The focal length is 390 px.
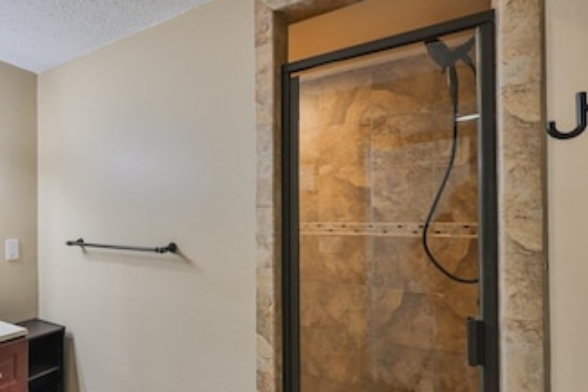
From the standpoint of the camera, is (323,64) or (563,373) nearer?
(563,373)

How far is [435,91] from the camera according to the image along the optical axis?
6.07 ft

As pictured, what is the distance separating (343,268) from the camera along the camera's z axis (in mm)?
2144

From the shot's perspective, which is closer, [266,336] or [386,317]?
[266,336]

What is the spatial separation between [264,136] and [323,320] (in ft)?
3.25

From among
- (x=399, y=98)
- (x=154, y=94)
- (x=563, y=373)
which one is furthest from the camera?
(x=399, y=98)

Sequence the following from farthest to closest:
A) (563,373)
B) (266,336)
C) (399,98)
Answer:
(399,98) > (266,336) > (563,373)

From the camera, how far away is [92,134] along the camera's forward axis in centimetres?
183

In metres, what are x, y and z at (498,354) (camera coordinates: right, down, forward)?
(0.53, 0.45, 1.26)

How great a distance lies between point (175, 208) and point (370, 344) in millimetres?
1313

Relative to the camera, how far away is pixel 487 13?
4.28ft

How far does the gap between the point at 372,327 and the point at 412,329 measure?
0.19 metres

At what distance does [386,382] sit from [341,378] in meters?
0.25

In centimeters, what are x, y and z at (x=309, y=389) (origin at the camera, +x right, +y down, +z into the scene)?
(3, 83, 170)

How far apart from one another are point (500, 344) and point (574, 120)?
599 millimetres

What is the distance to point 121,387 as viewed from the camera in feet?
5.56

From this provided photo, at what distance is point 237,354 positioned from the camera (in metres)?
1.48

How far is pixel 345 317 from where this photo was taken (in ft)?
7.07

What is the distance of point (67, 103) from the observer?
1.92 meters

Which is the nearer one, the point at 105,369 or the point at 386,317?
the point at 105,369

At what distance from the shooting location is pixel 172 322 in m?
1.60

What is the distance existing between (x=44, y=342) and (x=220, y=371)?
111cm

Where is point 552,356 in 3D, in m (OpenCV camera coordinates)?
(0.59, 0.40, 1.15)
